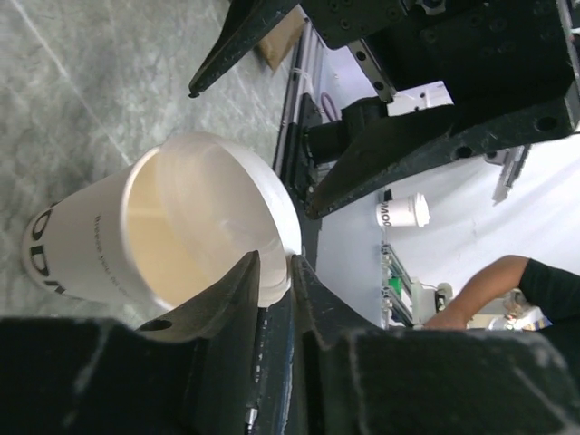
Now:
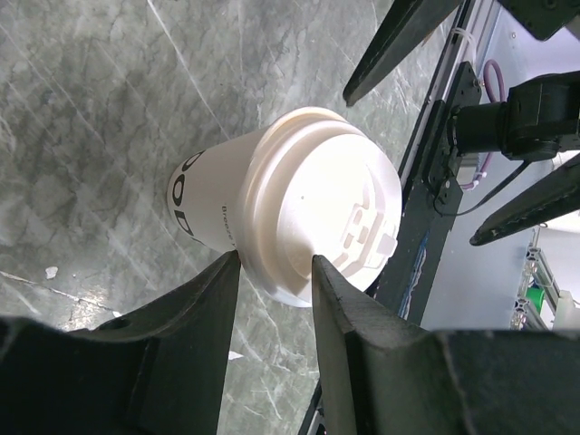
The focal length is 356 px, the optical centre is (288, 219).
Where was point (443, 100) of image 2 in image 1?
[295, 122]
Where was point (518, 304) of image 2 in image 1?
[384, 291]
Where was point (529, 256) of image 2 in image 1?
[383, 251]
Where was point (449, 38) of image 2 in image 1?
[291, 75]
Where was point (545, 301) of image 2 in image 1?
[402, 288]
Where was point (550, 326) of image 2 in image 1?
[410, 309]
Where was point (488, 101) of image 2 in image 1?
[328, 120]
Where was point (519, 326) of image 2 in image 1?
[388, 312]
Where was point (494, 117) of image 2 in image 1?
[335, 132]
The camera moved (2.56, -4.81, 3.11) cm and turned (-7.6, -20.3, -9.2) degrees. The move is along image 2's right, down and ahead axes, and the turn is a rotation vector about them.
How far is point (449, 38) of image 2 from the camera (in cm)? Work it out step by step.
In image 1: (291, 75)
Lens distortion: small
Without the rotation = (291, 75) rotated by (7.6, 20.3, 9.2) degrees = (460, 15)
Disparity in y = 15 − 38 = -23 px
Pixels from centre = 15 − 219 = -204 px
Depth = (focal length × move down − pixels from centre × move ahead) ÷ disparity = (356 × (-4.81) − (-204) × 3.11) ÷ (-23) = (-1712.36 − (-634.44)) ÷ (-23) = -1077.92 ÷ (-23) = 46.9 cm
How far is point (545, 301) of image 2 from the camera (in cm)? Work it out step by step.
In image 1: (402, 288)
Lens distortion: small
Without the rotation = (402, 288) rotated by (7.6, 20.3, 9.2) degrees = (549, 280)
Disparity in y = 280 − 301 = -21 px
Pixels from centre = 280 − 219 = 61 px
Depth = (focal length × move down − pixels from centre × move ahead) ÷ disparity = (356 × (-4.81) − 61 × 3.11) ÷ (-21) = (-1712.36 − 189.71) ÷ (-21) = -1902.07 ÷ (-21) = 90.6 cm
